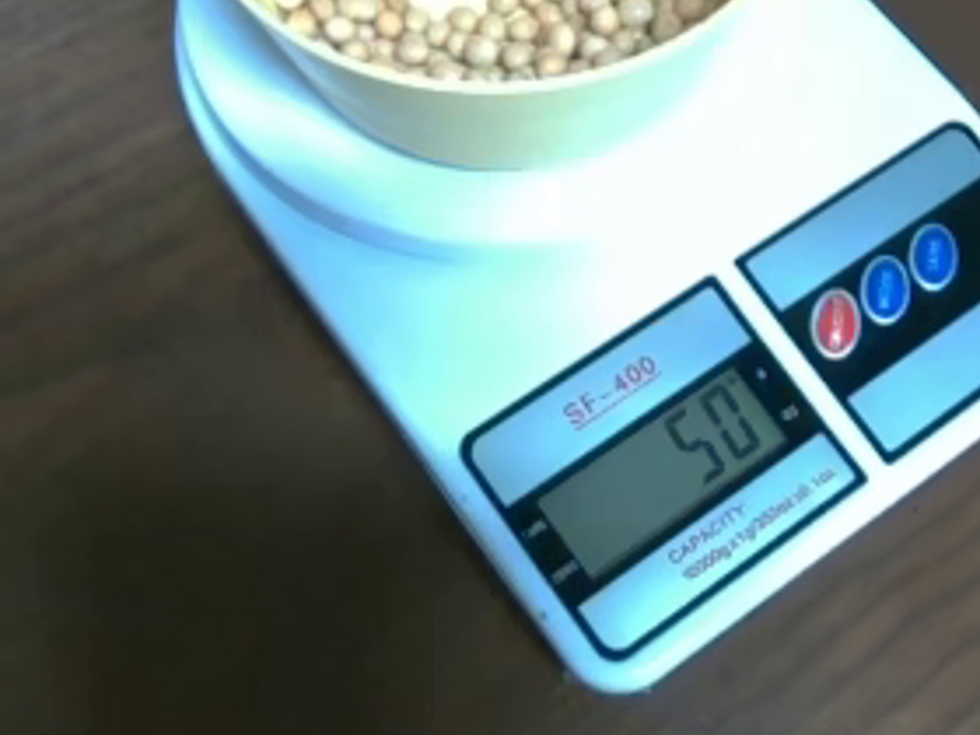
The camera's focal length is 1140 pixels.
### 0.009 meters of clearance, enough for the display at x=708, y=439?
No

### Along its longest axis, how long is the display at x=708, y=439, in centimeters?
5.1 centimeters

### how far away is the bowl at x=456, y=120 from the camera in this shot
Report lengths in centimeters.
21.3 centimeters

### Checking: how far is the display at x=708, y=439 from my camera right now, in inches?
9.4 inches

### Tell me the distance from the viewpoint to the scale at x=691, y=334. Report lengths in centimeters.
24.5 centimeters

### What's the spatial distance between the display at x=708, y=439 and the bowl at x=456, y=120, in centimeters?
8.2 centimeters

